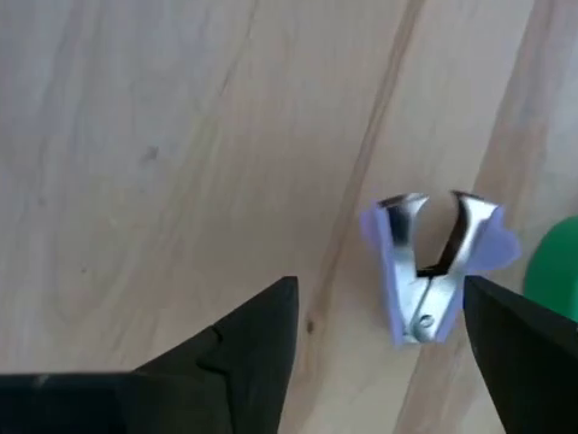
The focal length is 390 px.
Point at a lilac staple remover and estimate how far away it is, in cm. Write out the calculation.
Position in the image: (440, 267)
Edges: (383, 278), (515, 241)
Apparent size = √((515 - 383)² + (278 - 241)²) = 137 px
True size ≈ 4.5 cm
Distance = focal length · true size / apparent size = 390 · 4.5 / 137 = 12.8 cm
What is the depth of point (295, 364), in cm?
13.2
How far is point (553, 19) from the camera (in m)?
0.144
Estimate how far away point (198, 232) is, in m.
0.120
